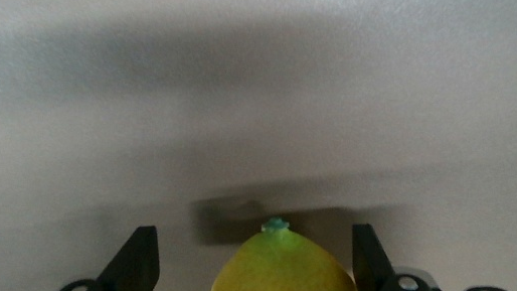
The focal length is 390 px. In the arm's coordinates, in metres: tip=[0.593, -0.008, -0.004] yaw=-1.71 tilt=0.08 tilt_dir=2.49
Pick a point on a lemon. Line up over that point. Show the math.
Lemon: pixel (281, 282)
Going straight down, the gripper lands at: (255, 235)
Offset right in the image: about 0.012 m
Offset up in the image: about 0.004 m
Image right, in the arm's axes = (cos(yaw), sin(yaw)) = (cos(-1.71), sin(-1.71)) = (-0.139, -0.990)
Image up, in the arm's axes = (-sin(yaw), cos(yaw)) = (0.990, -0.139)
Move = offset right * image right + offset up * image up = 0.012 * (-0.139, -0.990) + 0.004 * (0.990, -0.139) = (0.002, -0.012) m
Target = tip + move = (0.593, -0.008) + (0.002, -0.012) = (0.595, -0.020) m
Length of the move = sqrt(0.002^2 + (-0.012)^2) = 0.012 m
Already lined up (within 0.02 m)? 0.012 < 0.02, so yes
